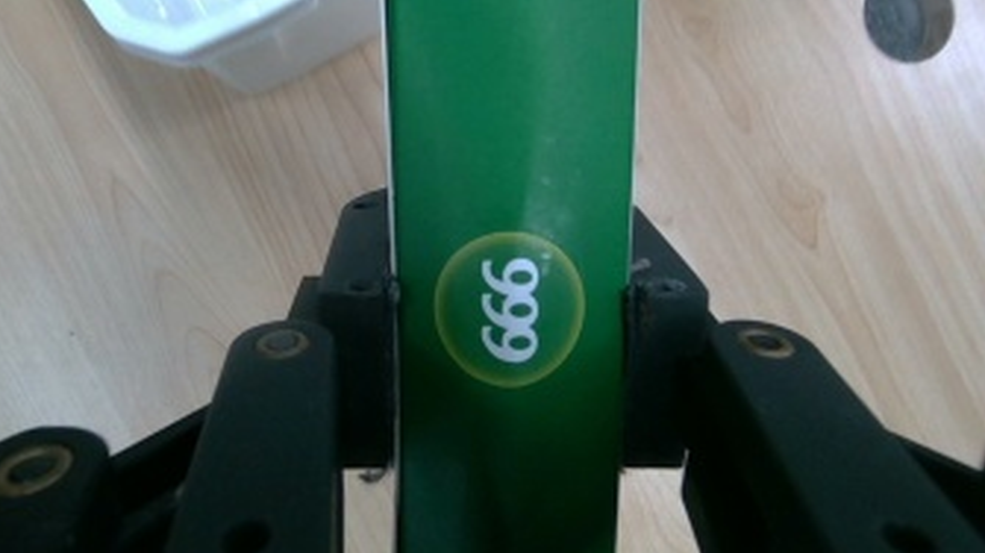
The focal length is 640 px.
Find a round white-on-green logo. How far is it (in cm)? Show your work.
Pixel: (510, 304)
Edges: (510, 233), (510, 386)
Size in pixels = 386 - 233 = 153 px
Physical size: about 1.9 cm
Depth = focal length * physical size / size in pixels = 640 * 1.9 / 153 = 7.9 cm
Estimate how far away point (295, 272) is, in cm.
29.5
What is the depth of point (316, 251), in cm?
29.6
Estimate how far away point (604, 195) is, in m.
0.08
